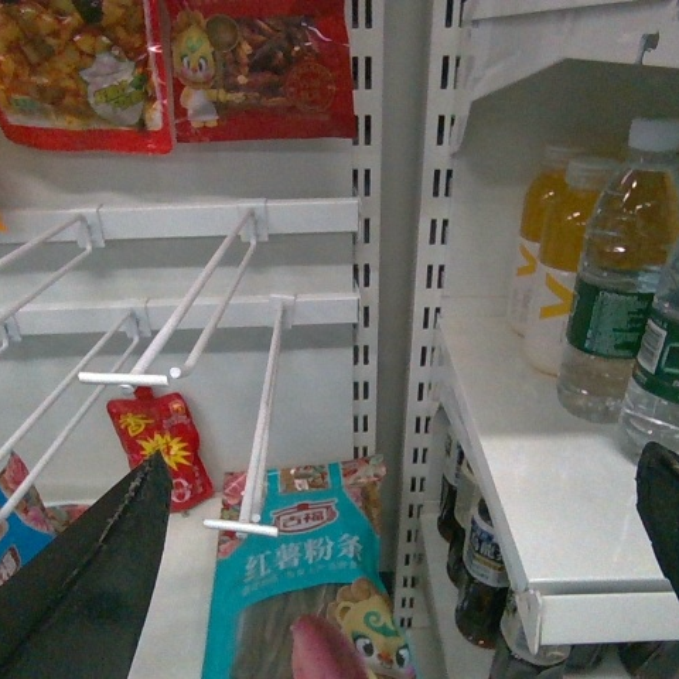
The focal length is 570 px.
(1) how do i move the hand so it points straight at the red pouch near x=262, y=71, left/right and up/down
A. left 0.071 meters, then down 0.034 meters B. left 0.071 meters, then up 0.034 meters C. right 0.071 meters, then up 0.034 meters D. right 0.071 meters, then down 0.034 meters
Solution: B. left 0.071 meters, then up 0.034 meters
(2) How far ahead, along the approach direction, is the red pouch near x=262, y=71 from the gripper fingers?
A. 1.867 meters B. 0.404 meters C. 1.120 meters D. 0.672 meters
Solution: B. 0.404 meters
